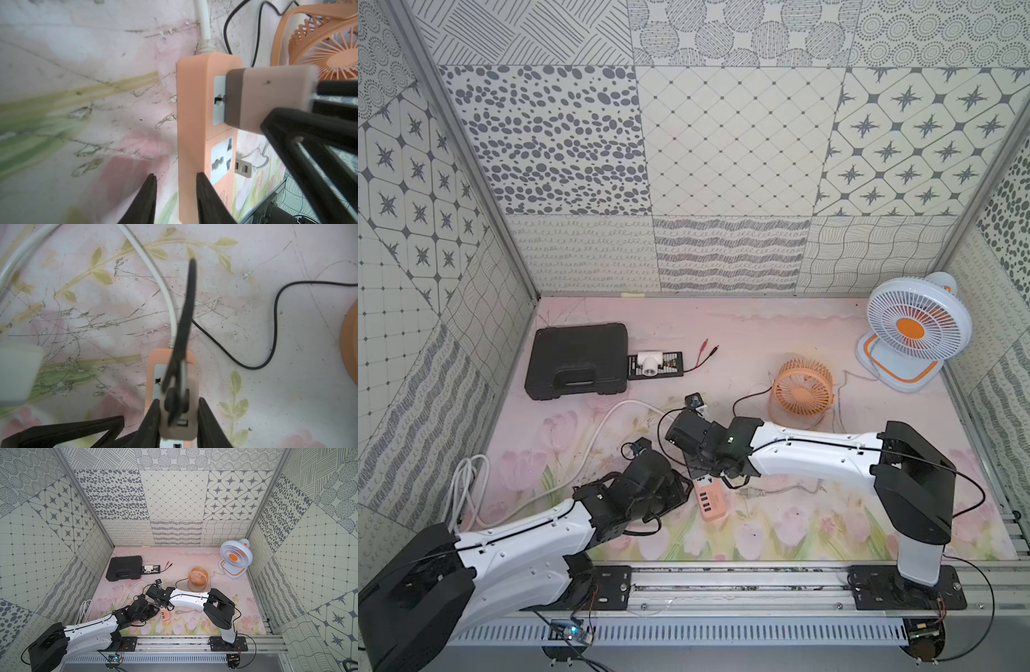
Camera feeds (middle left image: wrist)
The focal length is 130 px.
Relative to the camera, the spot at (66, 373) sits at a depth of 0.161 m.
The spot at (120, 296) appears at a camera distance of 0.163 m.
From the spot at (115, 428) to the spot at (129, 280) it is 0.166 m.
In the comparison between the spot at (115, 428) and the spot at (41, 259), the closer to the camera is the spot at (115, 428).
Straight-line distance, the spot at (66, 373) to the spot at (120, 296): 0.114 m.
Along the camera's viewing axis, the spot at (292, 406) is 0.149 m out.
The camera is separated from the spot at (173, 331) by 0.158 m.
